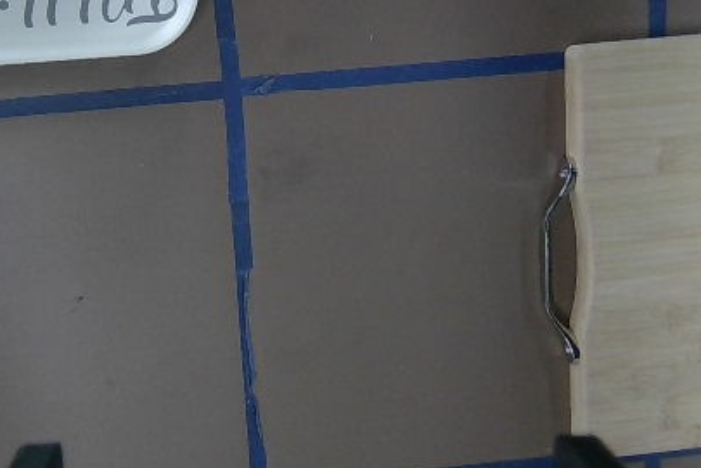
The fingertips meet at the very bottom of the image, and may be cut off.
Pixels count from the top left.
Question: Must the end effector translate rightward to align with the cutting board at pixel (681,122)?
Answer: yes

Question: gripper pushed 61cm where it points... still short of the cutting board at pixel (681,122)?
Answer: no

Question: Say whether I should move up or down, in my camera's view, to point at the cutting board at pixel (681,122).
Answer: Head up to aim at the cutting board at pixel (681,122).

